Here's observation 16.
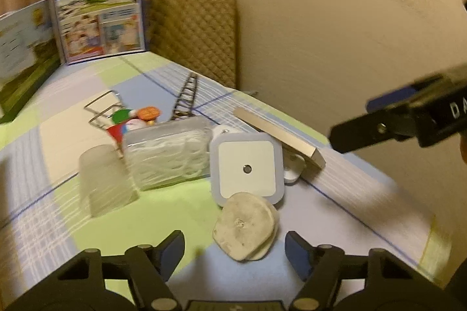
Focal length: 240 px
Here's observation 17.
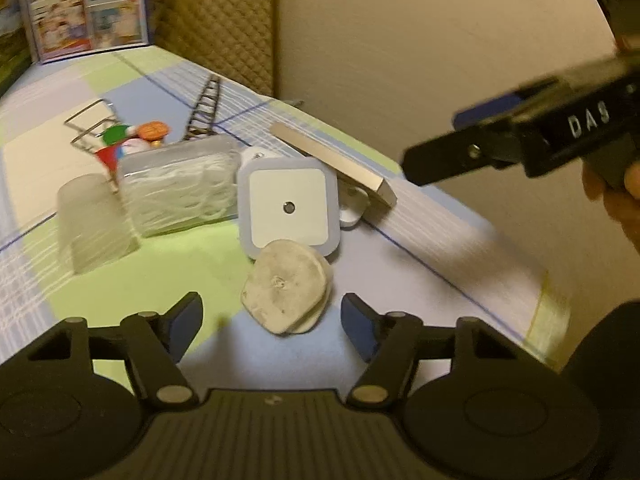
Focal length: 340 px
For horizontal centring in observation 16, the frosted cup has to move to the right.
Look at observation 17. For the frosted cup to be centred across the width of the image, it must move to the right.
